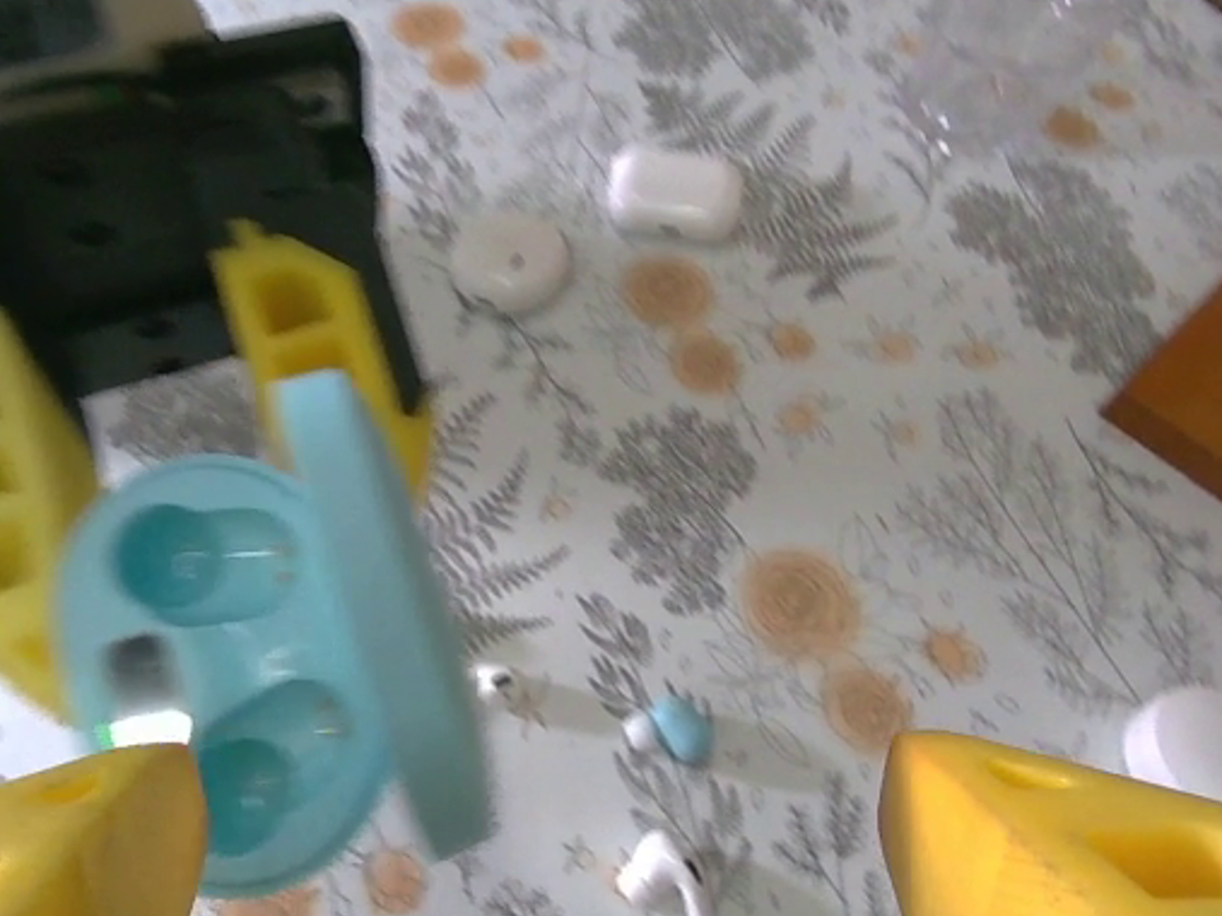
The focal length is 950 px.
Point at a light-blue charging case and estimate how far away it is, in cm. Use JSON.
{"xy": [266, 596], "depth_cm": 13.1}
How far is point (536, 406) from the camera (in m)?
0.374
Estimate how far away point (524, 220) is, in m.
0.400
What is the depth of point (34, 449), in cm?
13.3
